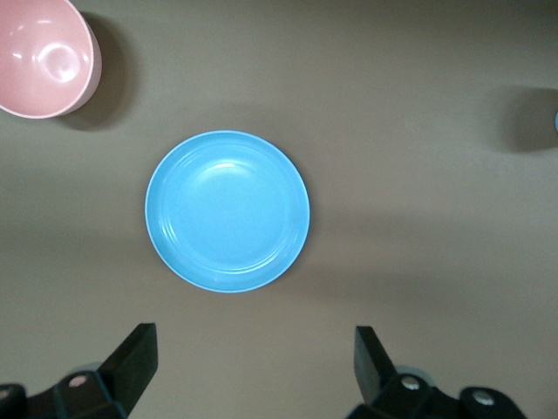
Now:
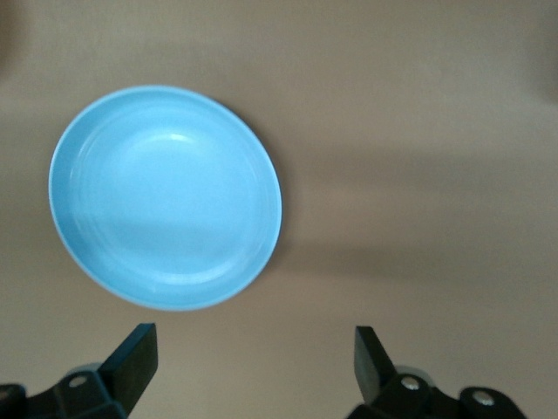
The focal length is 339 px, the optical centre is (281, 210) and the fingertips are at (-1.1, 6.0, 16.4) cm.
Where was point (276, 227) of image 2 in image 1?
[304, 234]
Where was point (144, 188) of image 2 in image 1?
[210, 200]
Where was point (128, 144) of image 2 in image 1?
[202, 169]
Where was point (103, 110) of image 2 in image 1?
[189, 145]
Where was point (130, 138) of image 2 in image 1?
[204, 164]
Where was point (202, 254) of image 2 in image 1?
[247, 251]
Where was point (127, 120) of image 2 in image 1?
[204, 152]
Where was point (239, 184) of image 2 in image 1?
[278, 200]
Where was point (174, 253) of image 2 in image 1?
[227, 250]
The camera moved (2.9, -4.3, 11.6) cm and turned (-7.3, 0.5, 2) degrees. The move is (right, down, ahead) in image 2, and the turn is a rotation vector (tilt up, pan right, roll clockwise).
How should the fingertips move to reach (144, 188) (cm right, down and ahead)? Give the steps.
Match in image 1: (210, 200)
Lens distortion: small
Corrected for the turn = (210, 200) rotated by (7.3, -0.5, -2) degrees = (205, 159)
Shift in x = 205 - 144 = 61 px
Pixels from centre = 205 - 281 = -76 px
Depth = (focal length × move right - pixels from centre × move ahead) / shift = (339 × 2.9 - (-76) × 11.6) / 61 = (983.1 - (-881.6)) / 61 = 1864.7 / 61 = 30.6 cm
Right of the camera = (x - centre x) × depth / focal length = (144 - 281) × 30.6 / 339 = -12.4 cm
Down from the camera = (y - centre y) × depth / focal length = (188 - 210) × 30.6 / 339 = -2.0 cm
Offset = (right, down, depth) - fingertips = (-12.4, -2.0, 30.6) - (-1.1, 6.0, 16.4) = (-11.3, -8.0, 14.2) cm
If I closed now, would that point be between the fingertips? no
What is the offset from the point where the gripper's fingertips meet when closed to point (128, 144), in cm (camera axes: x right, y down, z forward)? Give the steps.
Match in image 1: (202, 169)
Lens distortion: small
Corrected for the turn = (202, 169) rotated by (7.3, -0.5, -2) degrees = (195, 127)
Shift in x = 195 - 128 = 67 px
Pixels from centre = 195 - 281 = -86 px
Depth = (focal length × move right - pixels from centre × move ahead) / shift = (339 × 2.9 - (-86) × 11.6) / 67 = (983.1 - (-997.6)) / 67 = 1980.7 / 67 = 29.6 cm
Right of the camera ≈ -13.5 cm
Down from the camera ≈ -5.9 cm
Offset = (right, down, depth) - fingertips = (-13.5, -5.9, 29.6) - (-1.1, 6.0, 16.4) = (-12.4, -11.9, 13.2) cm
If I closed now, would that point be between the fingertips? no
